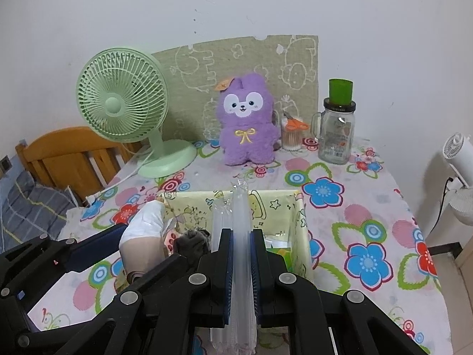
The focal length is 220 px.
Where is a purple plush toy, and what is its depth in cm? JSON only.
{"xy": [248, 135], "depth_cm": 47.3}
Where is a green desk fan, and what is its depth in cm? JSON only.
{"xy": [122, 96], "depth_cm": 35.1}
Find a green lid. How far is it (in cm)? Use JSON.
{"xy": [339, 87], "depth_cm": 37.8}
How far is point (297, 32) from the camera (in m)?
0.426
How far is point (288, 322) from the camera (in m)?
0.066
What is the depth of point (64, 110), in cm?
63.0
